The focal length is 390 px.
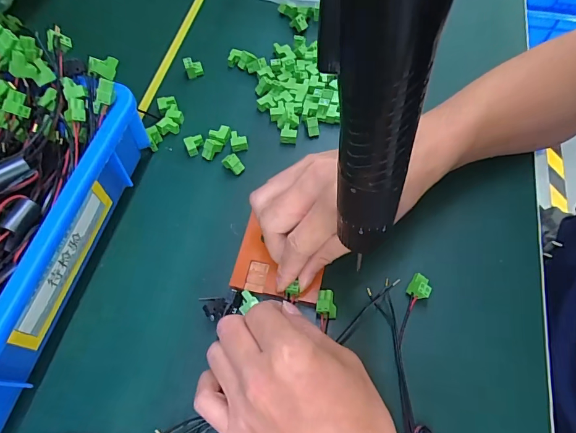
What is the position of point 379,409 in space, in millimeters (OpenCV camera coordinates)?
(52, 111, 224)

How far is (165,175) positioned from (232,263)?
115 millimetres

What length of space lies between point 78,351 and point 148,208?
130 mm

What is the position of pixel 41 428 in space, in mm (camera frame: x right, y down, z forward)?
(-175, 151, 278)

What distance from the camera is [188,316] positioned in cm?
31.9

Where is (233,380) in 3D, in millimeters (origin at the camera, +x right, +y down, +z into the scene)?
(-34, 102, 242)

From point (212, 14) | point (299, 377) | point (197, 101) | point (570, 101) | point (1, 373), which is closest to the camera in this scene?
point (299, 377)

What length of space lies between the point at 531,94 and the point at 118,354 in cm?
39.3

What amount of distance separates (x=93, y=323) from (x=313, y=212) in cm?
20.4

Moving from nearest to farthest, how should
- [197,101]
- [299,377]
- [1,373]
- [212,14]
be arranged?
[299,377] < [1,373] < [197,101] < [212,14]

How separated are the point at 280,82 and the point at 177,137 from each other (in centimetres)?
12.2

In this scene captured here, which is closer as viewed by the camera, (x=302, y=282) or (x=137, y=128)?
(x=302, y=282)

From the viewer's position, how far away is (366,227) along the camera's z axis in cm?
21.8

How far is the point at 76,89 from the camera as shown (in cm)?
31.8

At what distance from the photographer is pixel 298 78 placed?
0.415 metres

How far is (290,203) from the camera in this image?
0.913 feet

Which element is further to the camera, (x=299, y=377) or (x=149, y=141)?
(x=149, y=141)

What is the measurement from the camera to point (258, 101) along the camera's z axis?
404mm

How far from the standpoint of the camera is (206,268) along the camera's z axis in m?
0.336

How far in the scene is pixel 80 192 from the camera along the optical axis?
0.306 m

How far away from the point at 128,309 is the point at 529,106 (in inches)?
14.57

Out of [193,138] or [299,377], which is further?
[193,138]

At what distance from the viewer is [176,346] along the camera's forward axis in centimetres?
31.0
